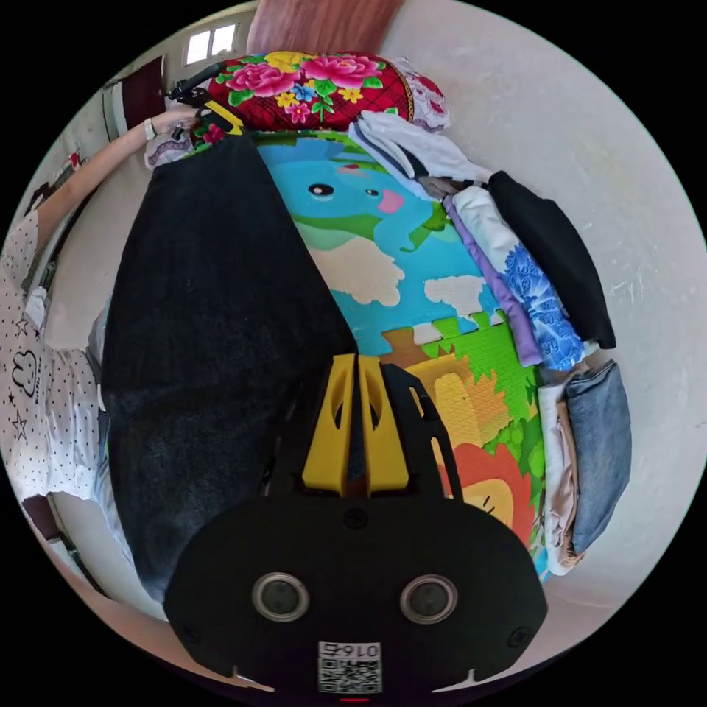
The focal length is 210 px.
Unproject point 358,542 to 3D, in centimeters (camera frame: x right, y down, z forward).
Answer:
(0.0, 4.5, 3.9)

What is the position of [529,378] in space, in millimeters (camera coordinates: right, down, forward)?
(385, 41, 364)

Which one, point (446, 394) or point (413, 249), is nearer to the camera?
point (446, 394)

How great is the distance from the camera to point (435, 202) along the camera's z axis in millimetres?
460

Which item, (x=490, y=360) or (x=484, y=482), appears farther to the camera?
(x=490, y=360)

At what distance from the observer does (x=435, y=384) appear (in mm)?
302

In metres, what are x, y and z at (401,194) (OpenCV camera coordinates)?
(0.115, -0.435, 0.435)

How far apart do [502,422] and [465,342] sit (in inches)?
6.53

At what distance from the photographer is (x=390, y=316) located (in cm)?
31.9

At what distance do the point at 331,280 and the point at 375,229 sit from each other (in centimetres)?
17.2

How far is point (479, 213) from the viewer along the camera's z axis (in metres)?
0.345

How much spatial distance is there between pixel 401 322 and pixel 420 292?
0.262ft

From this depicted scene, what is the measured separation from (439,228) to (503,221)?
15.8 cm

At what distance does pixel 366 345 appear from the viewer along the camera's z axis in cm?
29.4

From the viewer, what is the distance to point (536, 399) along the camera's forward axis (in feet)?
1.160

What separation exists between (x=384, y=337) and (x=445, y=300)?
159mm

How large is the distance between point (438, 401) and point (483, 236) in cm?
36.5

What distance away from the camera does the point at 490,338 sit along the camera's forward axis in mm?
362

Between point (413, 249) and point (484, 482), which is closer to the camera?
point (484, 482)

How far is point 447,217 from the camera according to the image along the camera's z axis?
0.449 meters

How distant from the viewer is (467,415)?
0.300 metres
